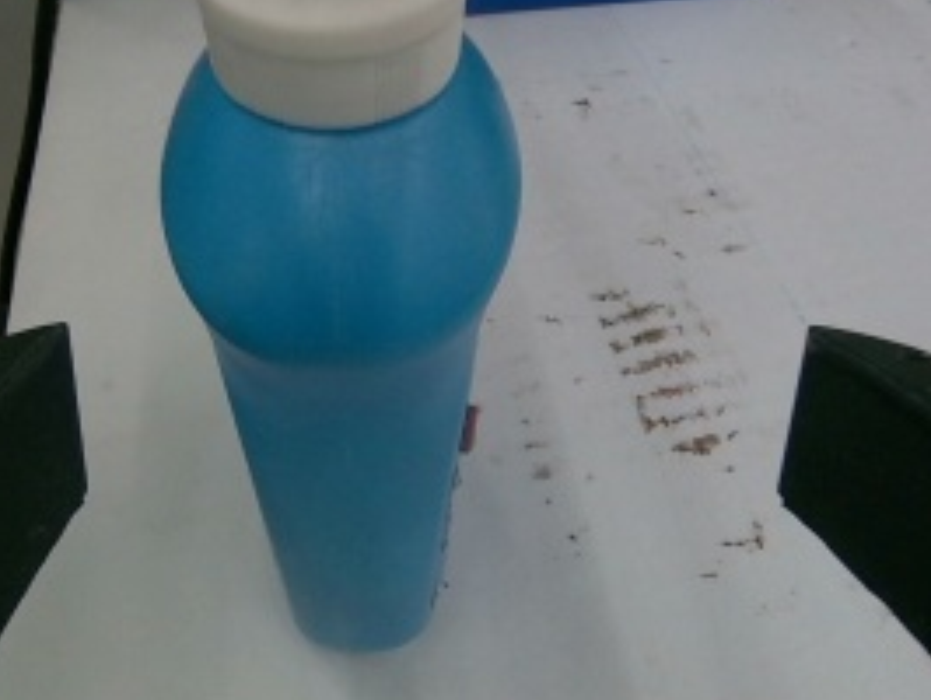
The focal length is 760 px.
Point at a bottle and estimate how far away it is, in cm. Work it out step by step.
Location: (355, 327)
Opposite edges: (176, 271), (502, 271)
Size in the image = 502 − 176 = 326 px
Physical size ≈ 4.4 cm
Depth = focal length × physical size ÷ size in the image = 760 × 4.4 ÷ 326 = 10.3 cm
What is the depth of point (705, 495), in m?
0.24
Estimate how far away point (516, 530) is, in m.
0.24
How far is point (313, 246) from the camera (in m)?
0.09
